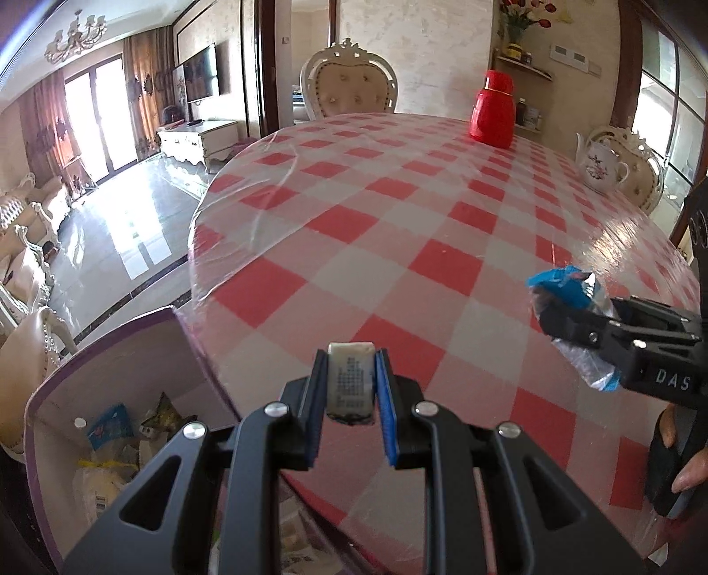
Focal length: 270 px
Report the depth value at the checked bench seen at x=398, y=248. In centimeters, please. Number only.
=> 23.8
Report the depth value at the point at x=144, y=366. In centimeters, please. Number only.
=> 20.4
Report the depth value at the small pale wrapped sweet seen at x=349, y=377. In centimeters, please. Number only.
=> 11.5
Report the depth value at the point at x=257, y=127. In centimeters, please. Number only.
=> 226.5
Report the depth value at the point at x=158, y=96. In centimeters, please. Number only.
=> 275.5
